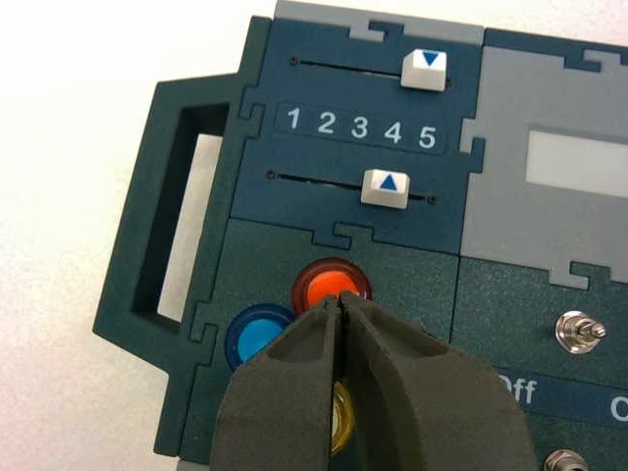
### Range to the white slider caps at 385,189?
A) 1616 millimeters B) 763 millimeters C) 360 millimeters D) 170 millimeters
D)

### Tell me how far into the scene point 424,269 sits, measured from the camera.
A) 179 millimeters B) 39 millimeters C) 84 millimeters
A)

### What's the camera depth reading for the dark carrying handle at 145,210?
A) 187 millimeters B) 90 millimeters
A)

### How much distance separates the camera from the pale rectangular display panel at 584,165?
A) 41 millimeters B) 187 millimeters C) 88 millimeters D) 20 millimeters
B)

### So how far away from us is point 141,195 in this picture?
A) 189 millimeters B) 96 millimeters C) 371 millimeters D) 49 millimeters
A)

